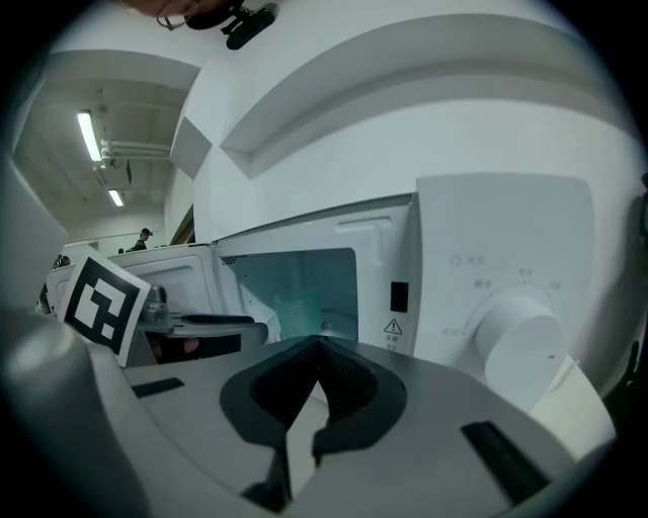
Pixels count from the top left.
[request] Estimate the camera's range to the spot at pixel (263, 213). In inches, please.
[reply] Around 24.2 in.
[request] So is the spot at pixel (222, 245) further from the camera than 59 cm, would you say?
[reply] no
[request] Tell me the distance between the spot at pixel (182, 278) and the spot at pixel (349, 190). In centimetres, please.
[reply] The distance is about 43.8 cm.
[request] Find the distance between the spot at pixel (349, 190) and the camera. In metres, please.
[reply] Depth: 0.393 m.
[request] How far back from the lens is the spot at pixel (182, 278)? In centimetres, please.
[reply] 22.8 cm from the camera.
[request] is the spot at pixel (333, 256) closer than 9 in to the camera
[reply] no
